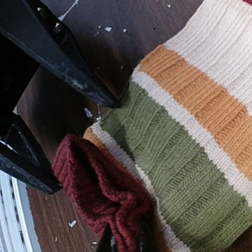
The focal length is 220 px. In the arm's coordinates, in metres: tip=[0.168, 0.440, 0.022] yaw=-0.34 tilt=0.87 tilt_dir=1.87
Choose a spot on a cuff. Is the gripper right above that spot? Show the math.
Cuff: at (103, 197)
Going straight down, the gripper lands at: (140, 224)
Error right in the image ≈ -0.003 m
Error up in the image ≈ 0.018 m
Image right, in the arm's axes = (cos(yaw), sin(yaw)) = (cos(-0.34), sin(-0.34)) = (0.943, -0.333)
Image up, in the arm's axes = (-sin(yaw), cos(yaw)) = (0.333, 0.943)
Move = error right × image right + error up × image up = -0.003 × (0.943, -0.333) + 0.018 × (0.333, 0.943) = (0.003, 0.018) m
Target = tip + move = (0.168, 0.440) + (0.003, 0.018) = (0.171, 0.458) m
Distance to move = √(0.003² + 0.018²) = 0.018 m
Lined up (within 0.02 m)? 0.018 < 0.02, so yes
